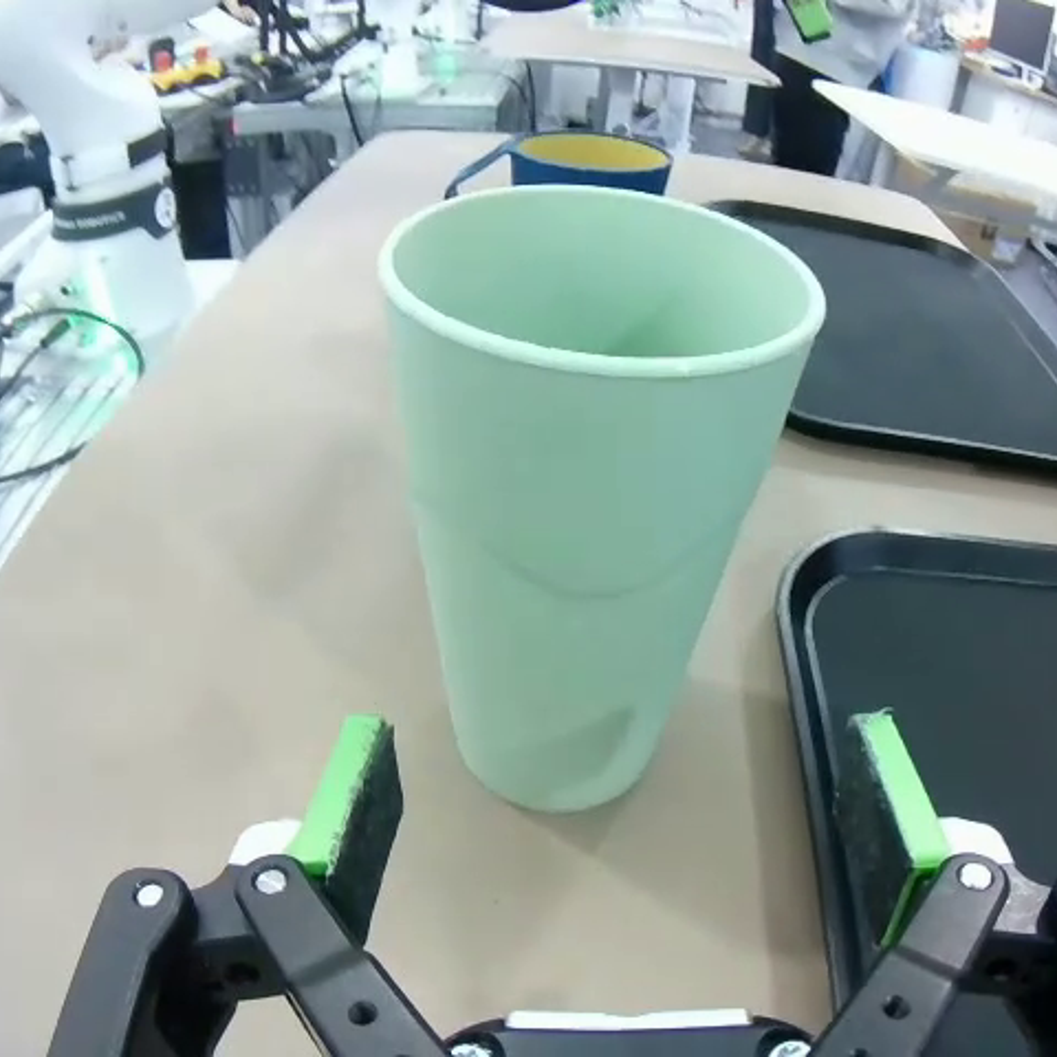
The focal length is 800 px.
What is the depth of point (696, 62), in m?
1.429
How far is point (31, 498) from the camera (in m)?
0.492
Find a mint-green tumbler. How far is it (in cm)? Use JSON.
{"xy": [584, 478], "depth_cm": 13.4}
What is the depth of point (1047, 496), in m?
0.395
